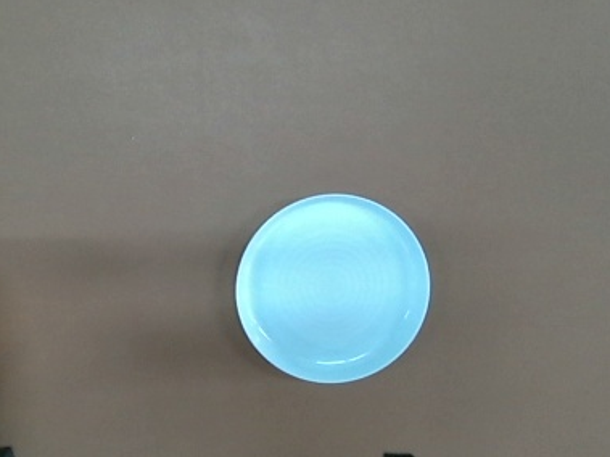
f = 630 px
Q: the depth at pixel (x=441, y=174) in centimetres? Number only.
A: 60.8
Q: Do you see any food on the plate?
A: No, there is no food on it.
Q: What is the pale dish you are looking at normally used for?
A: Serving food
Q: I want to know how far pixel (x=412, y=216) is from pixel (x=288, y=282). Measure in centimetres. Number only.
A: 13.5
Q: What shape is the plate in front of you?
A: The plate is round.
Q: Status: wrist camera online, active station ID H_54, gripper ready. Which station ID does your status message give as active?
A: H_54
